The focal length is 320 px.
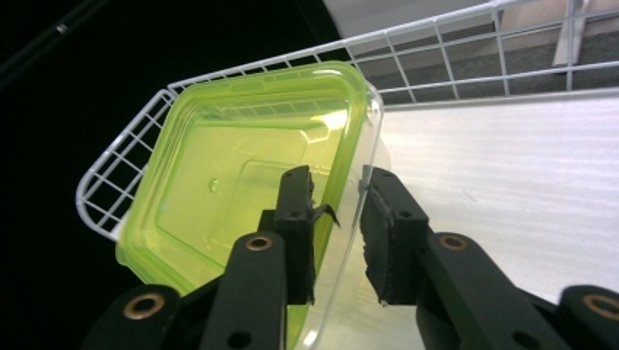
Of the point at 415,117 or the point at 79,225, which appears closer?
the point at 415,117

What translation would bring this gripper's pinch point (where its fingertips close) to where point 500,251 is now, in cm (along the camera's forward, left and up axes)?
(0.8, -6.4, -2.3)

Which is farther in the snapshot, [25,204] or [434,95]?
[25,204]

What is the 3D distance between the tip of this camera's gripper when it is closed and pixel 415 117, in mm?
100

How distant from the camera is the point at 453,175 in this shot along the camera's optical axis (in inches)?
5.92

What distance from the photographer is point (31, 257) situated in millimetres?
925

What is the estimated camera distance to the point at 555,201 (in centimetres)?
12.1

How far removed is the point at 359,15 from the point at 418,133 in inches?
69.13

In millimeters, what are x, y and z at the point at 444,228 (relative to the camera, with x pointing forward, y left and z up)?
(137, -59, -23)

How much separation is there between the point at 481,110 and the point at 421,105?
0.113 ft

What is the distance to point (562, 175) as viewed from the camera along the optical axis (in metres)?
0.125

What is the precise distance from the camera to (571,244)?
0.110 metres

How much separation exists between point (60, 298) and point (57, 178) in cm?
38.0

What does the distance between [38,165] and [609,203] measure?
1.185 m

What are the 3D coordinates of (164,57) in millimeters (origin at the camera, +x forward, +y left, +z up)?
(1087, 498, 403)

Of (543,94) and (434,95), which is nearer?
(543,94)

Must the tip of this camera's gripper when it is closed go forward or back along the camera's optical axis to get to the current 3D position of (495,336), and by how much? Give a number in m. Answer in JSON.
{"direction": "back", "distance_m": 0.066}

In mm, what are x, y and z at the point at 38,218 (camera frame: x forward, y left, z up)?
(922, 791, -127)

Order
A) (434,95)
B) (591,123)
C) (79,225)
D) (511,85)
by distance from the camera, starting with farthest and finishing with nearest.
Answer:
1. (79,225)
2. (434,95)
3. (511,85)
4. (591,123)

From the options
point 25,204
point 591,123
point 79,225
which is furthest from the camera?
point 79,225

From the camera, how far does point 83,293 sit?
1027 mm

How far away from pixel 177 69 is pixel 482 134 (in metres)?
1.168

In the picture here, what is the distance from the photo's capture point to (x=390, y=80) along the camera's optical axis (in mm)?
212

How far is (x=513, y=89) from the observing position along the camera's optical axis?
0.529 ft

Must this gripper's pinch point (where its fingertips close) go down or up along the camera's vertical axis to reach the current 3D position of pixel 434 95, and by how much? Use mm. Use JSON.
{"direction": "up", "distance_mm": 53}

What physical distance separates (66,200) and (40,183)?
8.3 cm

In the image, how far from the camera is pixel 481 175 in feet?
0.470
